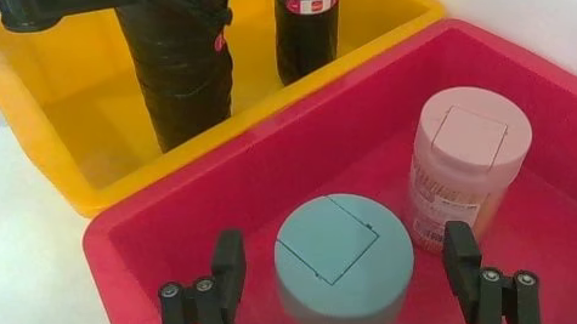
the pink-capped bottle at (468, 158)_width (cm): 4.4
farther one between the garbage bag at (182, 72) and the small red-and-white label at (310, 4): small red-and-white label
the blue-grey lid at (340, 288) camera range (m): 0.155
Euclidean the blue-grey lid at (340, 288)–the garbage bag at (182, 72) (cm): 12.8
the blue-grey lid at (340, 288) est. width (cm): 4.7
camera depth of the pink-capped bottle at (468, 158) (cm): 19.8
